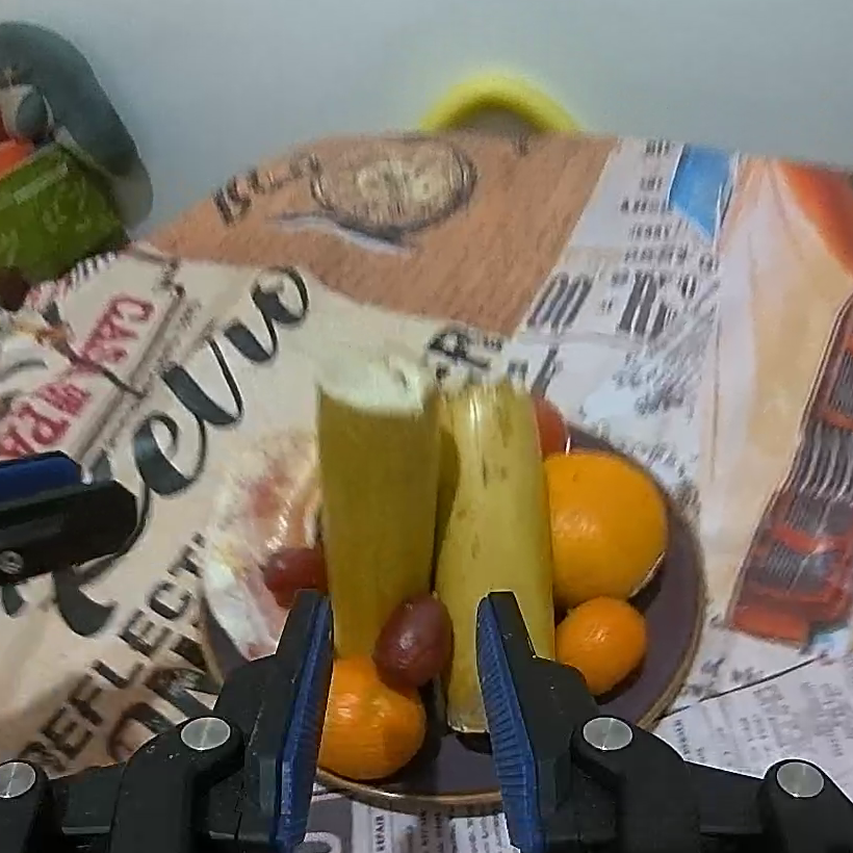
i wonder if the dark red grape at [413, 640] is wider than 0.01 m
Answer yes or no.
yes

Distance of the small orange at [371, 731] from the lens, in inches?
About 6.6 in.

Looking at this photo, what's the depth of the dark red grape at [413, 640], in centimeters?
Approximately 17.6 cm.

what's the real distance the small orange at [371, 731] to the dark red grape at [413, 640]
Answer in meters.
approx 0.029 m

